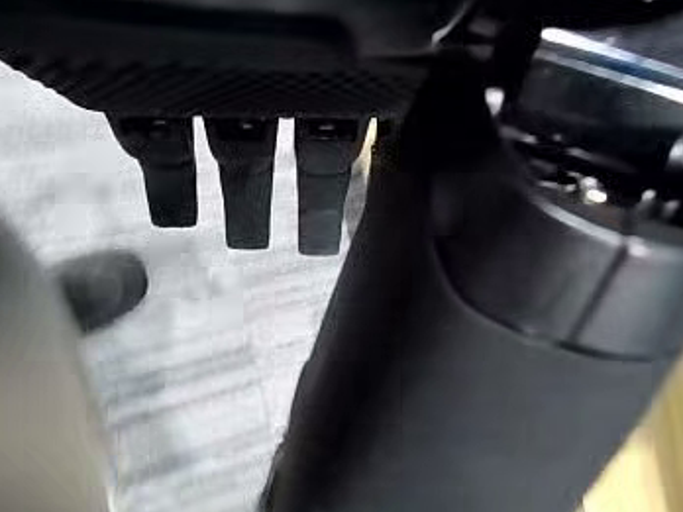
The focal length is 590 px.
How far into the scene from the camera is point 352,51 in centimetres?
6.2

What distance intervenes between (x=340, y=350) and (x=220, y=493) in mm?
571

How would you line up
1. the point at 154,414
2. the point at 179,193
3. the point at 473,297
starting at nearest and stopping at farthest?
the point at 473,297
the point at 179,193
the point at 154,414

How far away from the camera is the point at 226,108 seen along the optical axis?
0.267 feet

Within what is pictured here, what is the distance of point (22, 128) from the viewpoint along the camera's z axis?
0.494 meters

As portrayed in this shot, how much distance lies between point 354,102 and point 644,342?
0.044m

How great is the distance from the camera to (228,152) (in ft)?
0.441

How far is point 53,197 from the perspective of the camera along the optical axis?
0.506 m

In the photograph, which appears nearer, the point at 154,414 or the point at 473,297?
the point at 473,297

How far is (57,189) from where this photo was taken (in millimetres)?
507

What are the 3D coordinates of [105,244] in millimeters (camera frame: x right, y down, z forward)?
(-215, -10, 527)

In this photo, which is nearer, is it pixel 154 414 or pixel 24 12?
pixel 24 12

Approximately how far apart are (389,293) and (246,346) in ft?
1.801

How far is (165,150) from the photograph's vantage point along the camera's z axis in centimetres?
12.3

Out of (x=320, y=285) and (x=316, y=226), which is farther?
(x=320, y=285)

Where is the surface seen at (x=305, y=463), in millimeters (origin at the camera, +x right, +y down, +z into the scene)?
(-5, 26, 74)

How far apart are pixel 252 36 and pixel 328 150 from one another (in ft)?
0.221

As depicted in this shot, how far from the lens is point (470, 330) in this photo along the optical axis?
0.183 feet

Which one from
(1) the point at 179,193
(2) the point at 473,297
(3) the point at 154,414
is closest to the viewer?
(2) the point at 473,297

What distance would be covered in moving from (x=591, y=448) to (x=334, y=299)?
0.031 m

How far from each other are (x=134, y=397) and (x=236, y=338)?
0.109 metres

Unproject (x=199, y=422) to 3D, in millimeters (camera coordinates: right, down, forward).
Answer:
(-137, 160, 571)

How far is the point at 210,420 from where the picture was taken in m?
0.576
